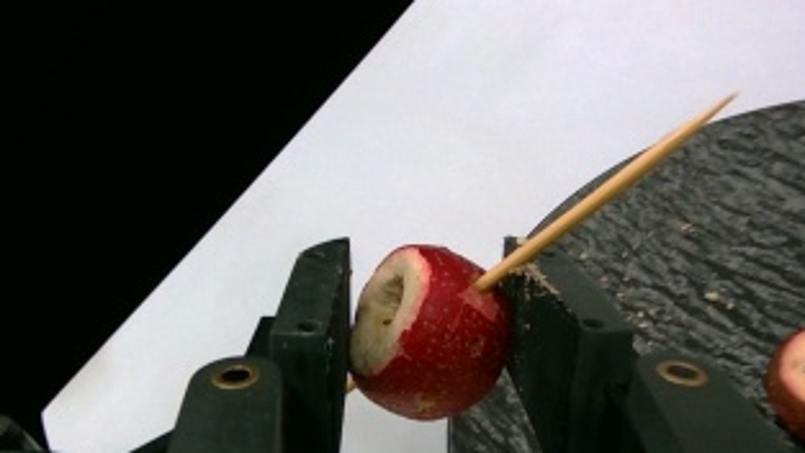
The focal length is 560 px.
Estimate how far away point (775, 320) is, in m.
0.17
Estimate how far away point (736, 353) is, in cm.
16.9
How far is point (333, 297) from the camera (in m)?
0.09
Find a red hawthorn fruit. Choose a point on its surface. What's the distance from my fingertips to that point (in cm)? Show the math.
Where the fingertips would meet: at (433, 297), depth ≈ 11.2 cm
Red hawthorn fruit: at (430, 330), depth ≈ 8.9 cm
Forward = object depth − fingertip depth = 8.9 − 11.2 = -2.3 cm
Right of the fingertips ≈ -0.2 cm
Down from the fingertips ≈ 0.4 cm
Distance = √(forward² + right² + down²) = √((-2.3)² + (-0.2)² + 0.4²) = 2.3 cm
